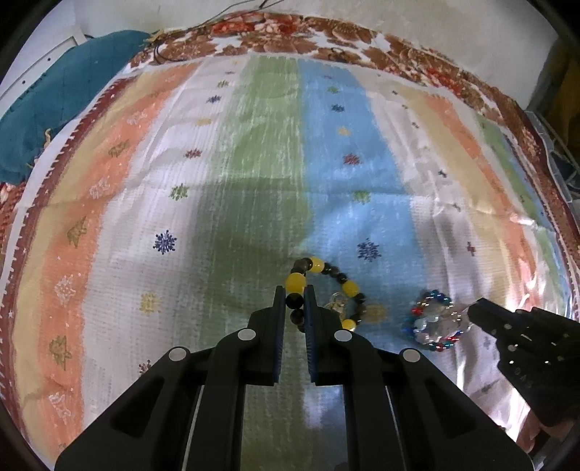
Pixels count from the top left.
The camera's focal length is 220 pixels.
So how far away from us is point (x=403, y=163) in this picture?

Depth: 25.4 centimeters.

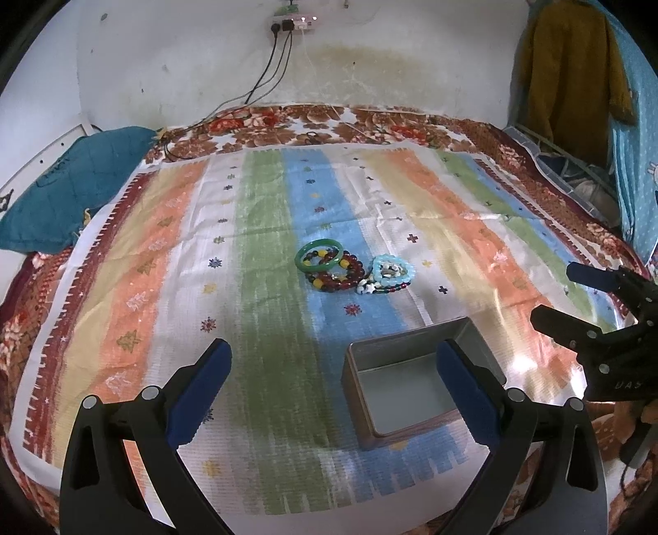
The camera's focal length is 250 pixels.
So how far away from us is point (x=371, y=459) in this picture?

Depth: 19.0 centimeters.

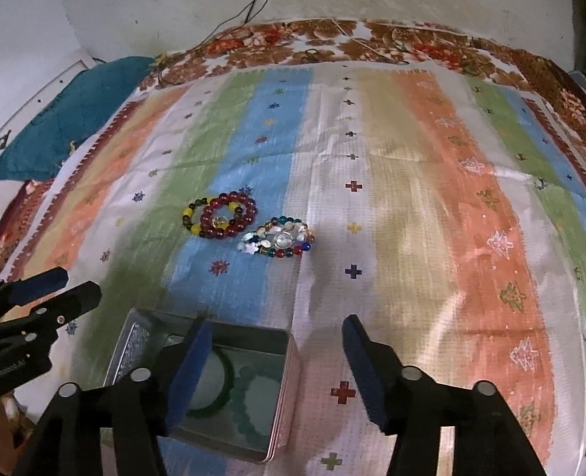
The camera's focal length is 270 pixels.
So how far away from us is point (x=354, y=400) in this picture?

Depth: 17.9 centimeters.

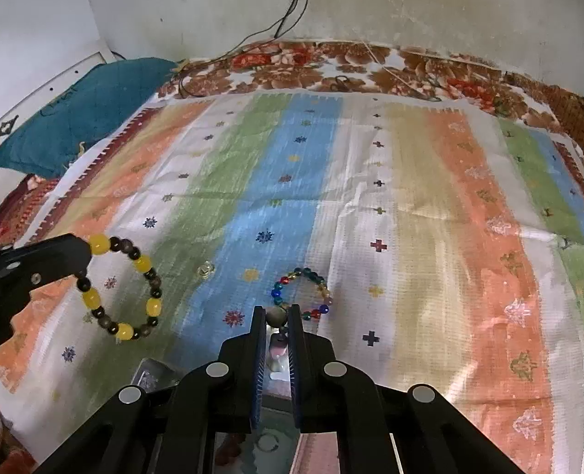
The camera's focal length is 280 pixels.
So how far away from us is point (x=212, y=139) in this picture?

Depth: 53.2 centimeters.

